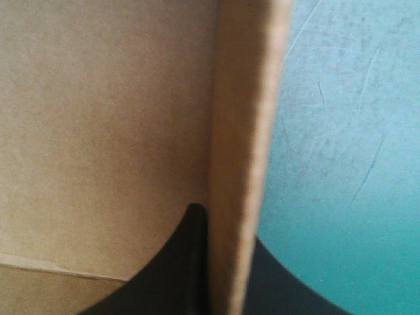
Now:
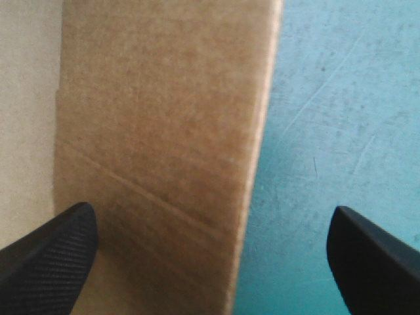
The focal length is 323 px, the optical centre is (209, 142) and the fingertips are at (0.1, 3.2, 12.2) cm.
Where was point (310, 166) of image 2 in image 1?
[315, 92]
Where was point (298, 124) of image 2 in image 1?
[298, 49]
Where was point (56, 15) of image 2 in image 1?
out of view
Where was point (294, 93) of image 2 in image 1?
[290, 16]
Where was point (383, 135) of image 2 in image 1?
[388, 46]
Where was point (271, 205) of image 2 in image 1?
[280, 139]
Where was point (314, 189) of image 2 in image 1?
[322, 116]
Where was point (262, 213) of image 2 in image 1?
[272, 149]
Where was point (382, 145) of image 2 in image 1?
[388, 57]
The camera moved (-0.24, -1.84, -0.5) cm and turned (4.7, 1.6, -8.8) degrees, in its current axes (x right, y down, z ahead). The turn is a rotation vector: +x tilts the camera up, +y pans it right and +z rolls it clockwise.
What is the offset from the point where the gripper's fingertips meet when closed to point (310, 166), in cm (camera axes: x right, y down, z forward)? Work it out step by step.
Match in image 1: (315, 92)
Lens distortion: small
With the camera's turn undone = (315, 92) rotated by (-4.7, -1.6, 8.8) degrees = (309, 135)
Disparity in y = 135 - 166 = -31 px
Pixels from centre = 135 - 142 = -7 px
Depth = (focal length * move down - pixels from centre * move ahead) / disparity = (323 * (-1.84) - (-7) * (-0.5)) / (-31) = (-594.32 - 3.5) / (-31) = -597.82 / (-31) = 19.3 cm
Right of the camera = (x - centre x) * depth / focal length = (310 - 209) * 19.3 / 323 = 6.0 cm
Down from the camera = (y - centre y) * depth / focal length = (166 - 142) * 19.3 / 323 = 1.4 cm
Offset = (right, down, depth) - fingertips = (6.0, 1.4, 19.3) - (0.1, 3.2, 12.2) = (5.9, -1.8, 7.1) cm
Between the fingers? no
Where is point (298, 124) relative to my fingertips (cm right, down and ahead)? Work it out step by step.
Match in image 1: (298, 49)
Lens distortion: small
With the camera's turn undone = (298, 49) rotated by (-4.7, -1.6, 8.8) degrees = (298, 91)
Disparity in y = 91 - 124 = -33 px
Pixels from centre = 91 - 142 = -51 px
Depth = (focal length * move down - pixels from centre * move ahead) / disparity = (323 * (-1.84) - (-51) * (-0.5)) / (-33) = (-594.32 - 25.5) / (-33) = -619.82 / (-33) = 18.8 cm
Right of the camera = (x - centre x) * depth / focal length = (298 - 209) * 18.8 / 323 = 5.2 cm
Down from the camera = (y - centre y) * depth / focal length = (124 - 142) * 18.8 / 323 = -1.0 cm
Offset = (right, down, depth) - fingertips = (5.2, -1.0, 18.8) - (0.1, 3.2, 12.2) = (5.1, -4.2, 6.6) cm
Between the fingers? no
